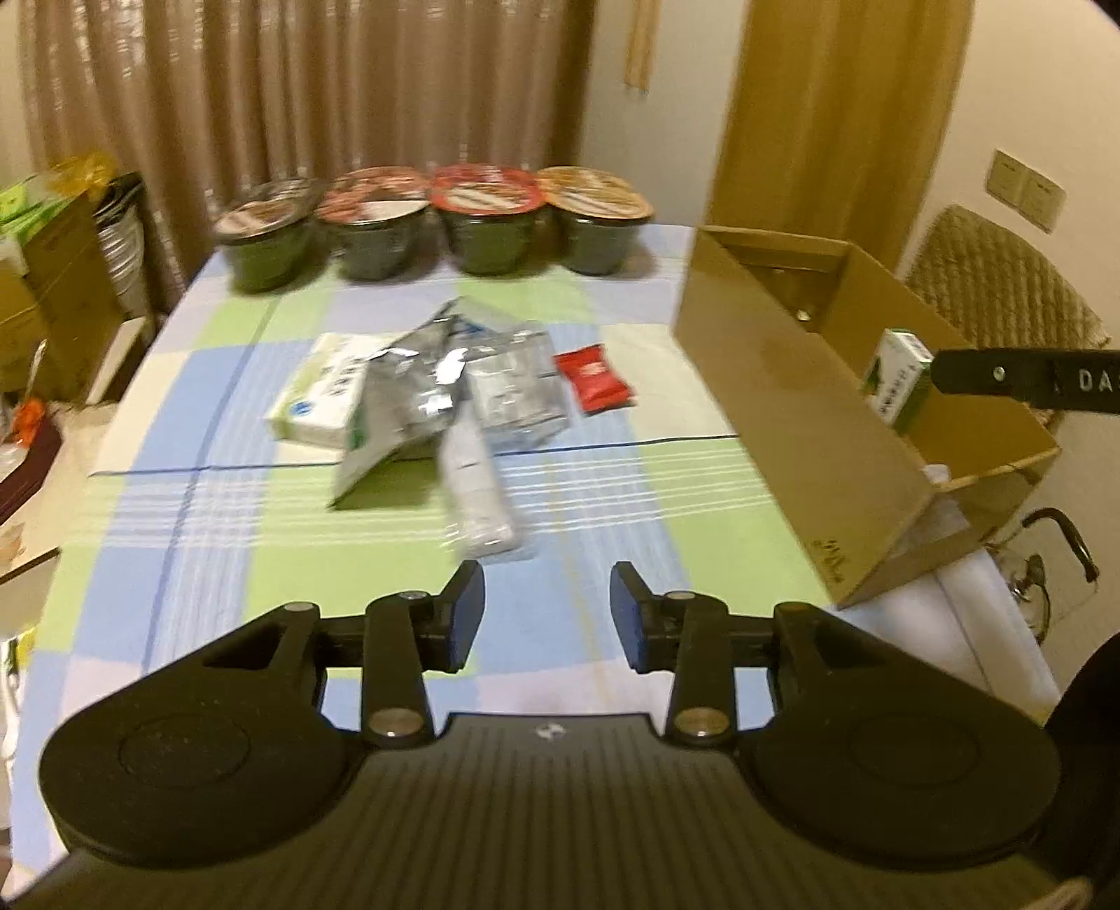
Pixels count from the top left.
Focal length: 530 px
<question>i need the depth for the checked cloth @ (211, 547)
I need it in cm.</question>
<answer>30.9</answer>
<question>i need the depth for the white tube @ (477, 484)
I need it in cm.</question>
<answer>35.5</answer>
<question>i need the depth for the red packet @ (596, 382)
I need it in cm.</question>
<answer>44.5</answer>
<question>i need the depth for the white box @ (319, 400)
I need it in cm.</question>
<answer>38.5</answer>
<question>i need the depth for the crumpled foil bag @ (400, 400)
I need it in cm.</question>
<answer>36.9</answer>
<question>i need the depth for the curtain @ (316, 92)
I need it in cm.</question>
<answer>105.6</answer>
